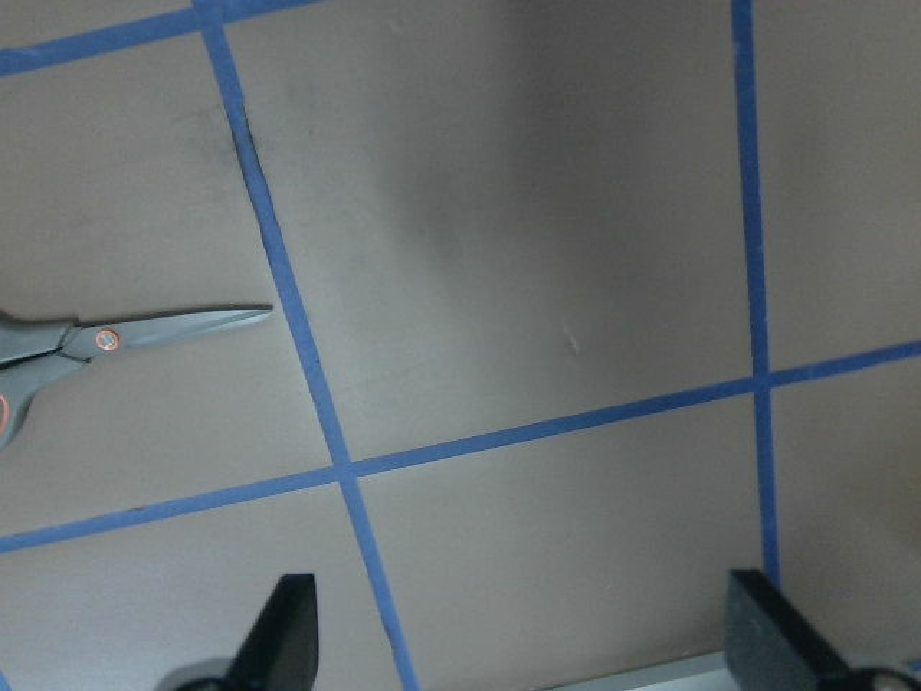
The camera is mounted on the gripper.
For pointing at the scissors, the required shift in the wrist image is up.
Measured along the approach axis, the fingertips are short of the scissors by 18 cm.
From the hand's current position, the scissors is to the left.
